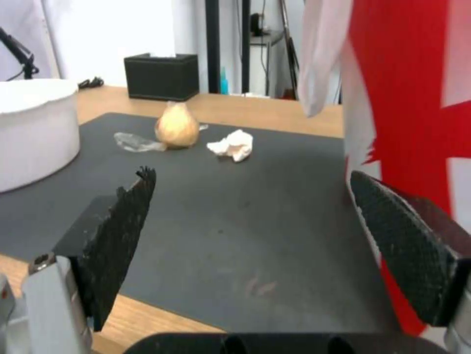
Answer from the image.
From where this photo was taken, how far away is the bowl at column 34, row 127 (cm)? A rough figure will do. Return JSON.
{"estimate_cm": 35}
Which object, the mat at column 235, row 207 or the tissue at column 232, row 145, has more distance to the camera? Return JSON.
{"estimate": "tissue"}
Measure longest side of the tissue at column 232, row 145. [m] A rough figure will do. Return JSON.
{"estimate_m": 0.07}
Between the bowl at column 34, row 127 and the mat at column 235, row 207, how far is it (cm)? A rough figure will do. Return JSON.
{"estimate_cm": 31}
